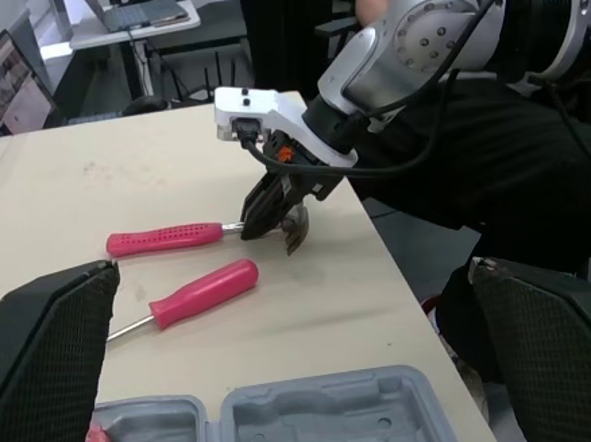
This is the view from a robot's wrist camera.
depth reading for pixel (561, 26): 354 mm
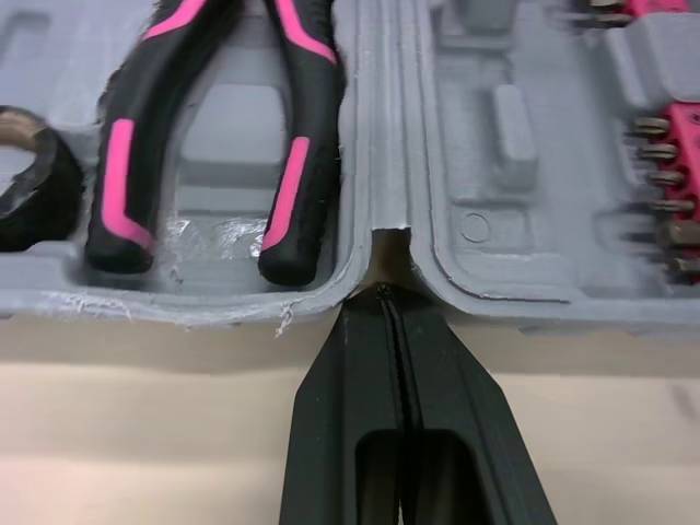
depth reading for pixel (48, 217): 96 mm
